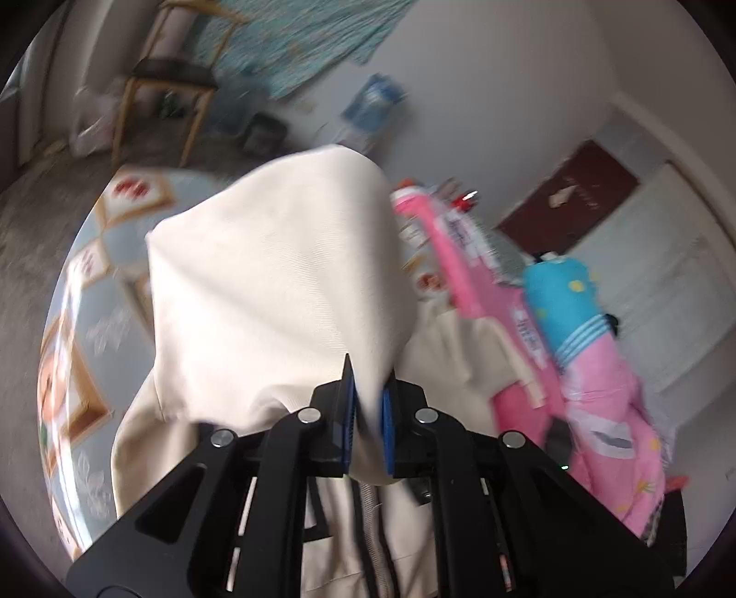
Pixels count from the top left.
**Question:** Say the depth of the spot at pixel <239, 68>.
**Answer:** approximately 44.0 in

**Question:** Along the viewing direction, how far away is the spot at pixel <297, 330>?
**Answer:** approximately 5.2 in

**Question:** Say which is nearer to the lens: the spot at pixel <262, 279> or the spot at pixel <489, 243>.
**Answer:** the spot at pixel <262, 279>

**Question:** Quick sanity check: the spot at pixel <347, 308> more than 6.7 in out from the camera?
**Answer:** no

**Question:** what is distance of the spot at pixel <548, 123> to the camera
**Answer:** approximately 80.5 in

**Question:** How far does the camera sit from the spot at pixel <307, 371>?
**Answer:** approximately 5.1 in

